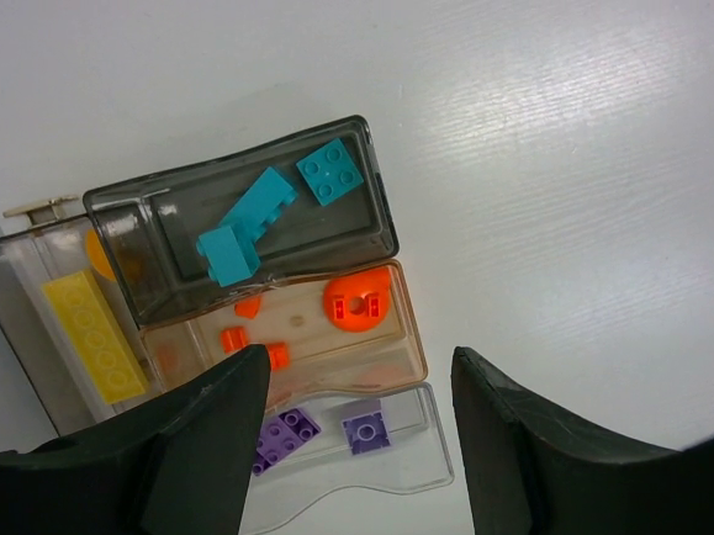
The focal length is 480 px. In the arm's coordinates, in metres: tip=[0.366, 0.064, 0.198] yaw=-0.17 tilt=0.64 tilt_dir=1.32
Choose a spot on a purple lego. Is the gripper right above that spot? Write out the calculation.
Purple lego: pixel (366, 434)
Where the gripper would land: (353, 273)
Offset right in the picture ≈ 0.007 m
Offset up in the picture ≈ -0.132 m
Picture right, in the arm's axes = (cos(yaw), sin(yaw)) = (cos(-0.17), sin(-0.17)) = (0.986, -0.169)
Picture up, in the arm's axes = (-sin(yaw), cos(yaw)) = (0.169, 0.986)
Move = offset right * picture right + offset up * picture up = 0.007 * (0.986, -0.169) + (-0.132) * (0.169, 0.986) = (-0.015, -0.131) m
New position = tip + move = (0.366, 0.064) + (-0.015, -0.131) = (0.351, -0.067) m
Length of the move = sqrt((-0.015)^2 + (-0.131)^2) = 0.132 m
Lined up (within 0.02 m)? 0.132 >= 0.02, so no
